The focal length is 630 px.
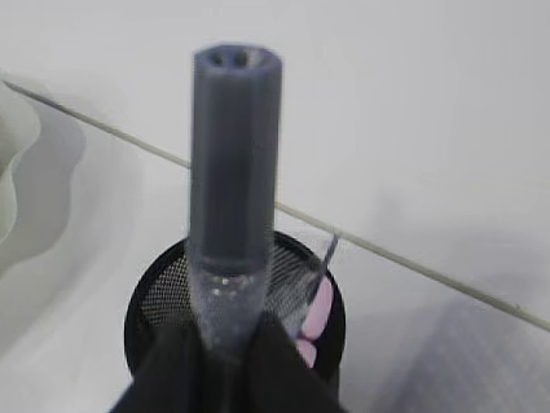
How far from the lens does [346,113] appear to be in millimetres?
429

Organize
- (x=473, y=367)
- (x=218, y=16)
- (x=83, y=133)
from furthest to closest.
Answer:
(x=218, y=16) > (x=83, y=133) > (x=473, y=367)

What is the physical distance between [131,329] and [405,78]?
283mm

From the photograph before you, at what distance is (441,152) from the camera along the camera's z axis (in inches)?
15.86

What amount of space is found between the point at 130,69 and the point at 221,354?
15.72 inches

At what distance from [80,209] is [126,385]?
0.123m

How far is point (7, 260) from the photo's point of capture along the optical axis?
379 mm

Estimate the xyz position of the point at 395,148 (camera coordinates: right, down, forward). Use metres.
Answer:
(0.075, -0.037, 0.408)

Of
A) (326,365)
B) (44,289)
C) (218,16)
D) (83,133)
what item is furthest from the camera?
(218,16)

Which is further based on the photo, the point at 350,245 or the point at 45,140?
the point at 45,140

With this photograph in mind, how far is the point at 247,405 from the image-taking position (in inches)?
4.05

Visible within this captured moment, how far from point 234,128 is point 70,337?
29.6 cm

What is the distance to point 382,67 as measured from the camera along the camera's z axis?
0.450m

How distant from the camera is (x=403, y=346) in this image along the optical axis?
332 millimetres

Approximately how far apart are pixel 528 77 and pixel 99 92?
0.296 meters

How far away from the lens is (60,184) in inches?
16.14

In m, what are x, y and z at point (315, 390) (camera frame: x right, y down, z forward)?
(0.006, 0.026, 0.090)

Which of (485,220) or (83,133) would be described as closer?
(485,220)

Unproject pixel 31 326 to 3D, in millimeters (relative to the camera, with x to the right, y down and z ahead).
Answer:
(-137, 68, 352)

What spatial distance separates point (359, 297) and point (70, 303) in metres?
0.163

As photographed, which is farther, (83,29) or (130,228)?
(83,29)

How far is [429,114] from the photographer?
0.422m

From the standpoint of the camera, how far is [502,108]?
16.56 inches
